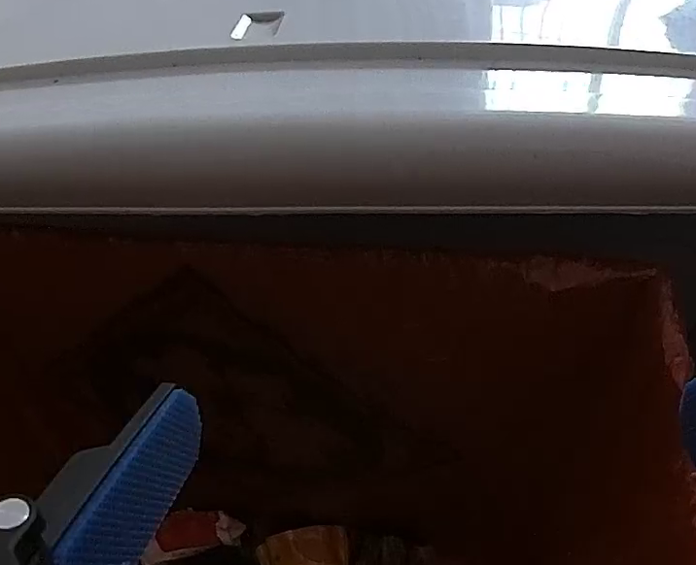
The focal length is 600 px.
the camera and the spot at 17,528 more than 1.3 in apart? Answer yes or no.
yes

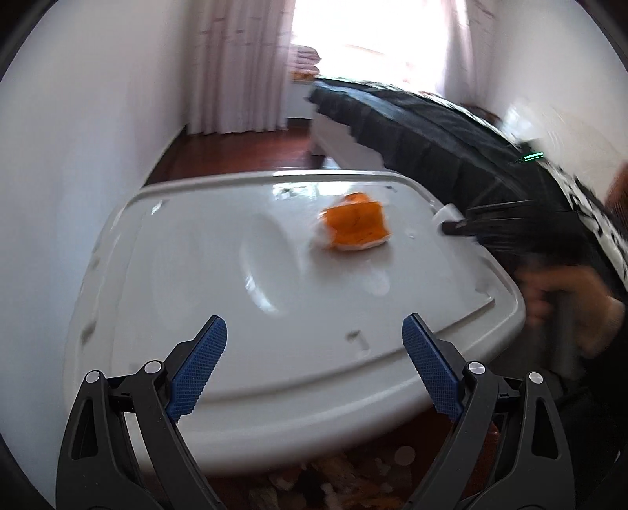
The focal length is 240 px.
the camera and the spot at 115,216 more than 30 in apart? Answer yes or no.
no

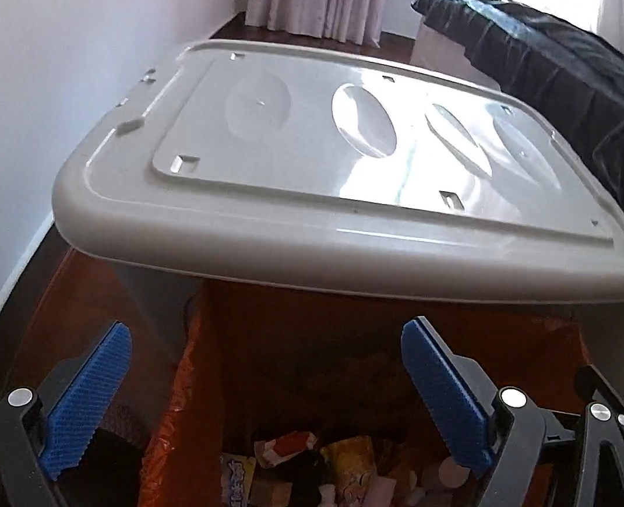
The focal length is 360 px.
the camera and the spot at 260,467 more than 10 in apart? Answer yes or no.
yes

